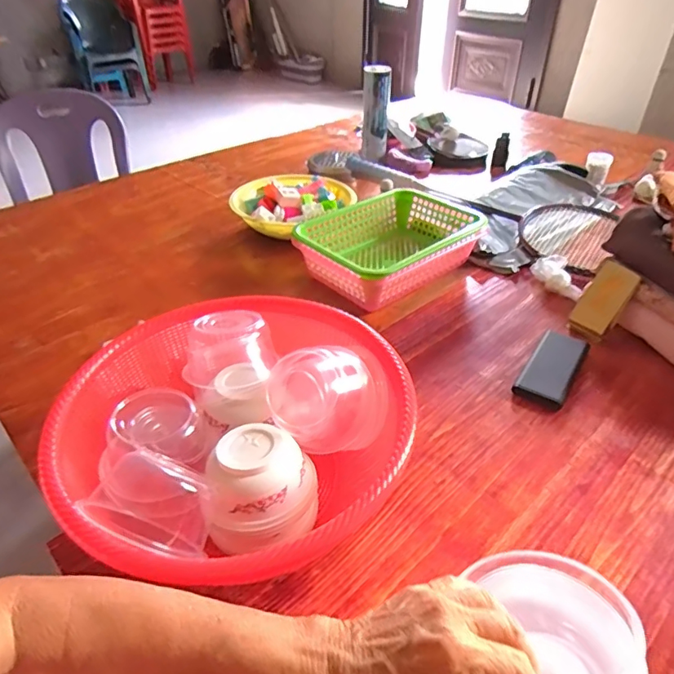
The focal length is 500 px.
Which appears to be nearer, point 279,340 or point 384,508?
point 384,508

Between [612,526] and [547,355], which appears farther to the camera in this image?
[547,355]

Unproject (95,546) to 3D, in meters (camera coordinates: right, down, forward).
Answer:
(-0.182, 0.158, 0.376)

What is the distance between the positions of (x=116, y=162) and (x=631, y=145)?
64.77 inches

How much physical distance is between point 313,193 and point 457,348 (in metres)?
0.504

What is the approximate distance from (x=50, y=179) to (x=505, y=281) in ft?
4.963

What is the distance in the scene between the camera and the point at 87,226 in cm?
109.0

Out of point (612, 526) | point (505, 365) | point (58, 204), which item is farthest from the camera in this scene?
point (58, 204)

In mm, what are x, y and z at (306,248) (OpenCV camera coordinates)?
(-52, -151, 852)

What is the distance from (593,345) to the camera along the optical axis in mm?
728

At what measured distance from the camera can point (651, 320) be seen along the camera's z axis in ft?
2.321

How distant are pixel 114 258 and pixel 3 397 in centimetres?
38.8

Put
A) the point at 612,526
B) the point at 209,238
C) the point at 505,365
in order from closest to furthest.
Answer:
1. the point at 612,526
2. the point at 505,365
3. the point at 209,238

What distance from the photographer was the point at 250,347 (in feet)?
1.917

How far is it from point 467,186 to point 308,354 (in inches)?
37.89

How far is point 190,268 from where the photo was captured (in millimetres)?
938

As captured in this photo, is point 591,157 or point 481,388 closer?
point 481,388

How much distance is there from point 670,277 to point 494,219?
1.284 ft

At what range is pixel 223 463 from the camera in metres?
0.462

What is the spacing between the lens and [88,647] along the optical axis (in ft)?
0.905

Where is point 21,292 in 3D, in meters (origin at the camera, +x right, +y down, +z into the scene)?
(-0.567, -0.080, 0.897)

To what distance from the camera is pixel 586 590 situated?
0.341 m

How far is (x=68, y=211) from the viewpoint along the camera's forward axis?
1.119m
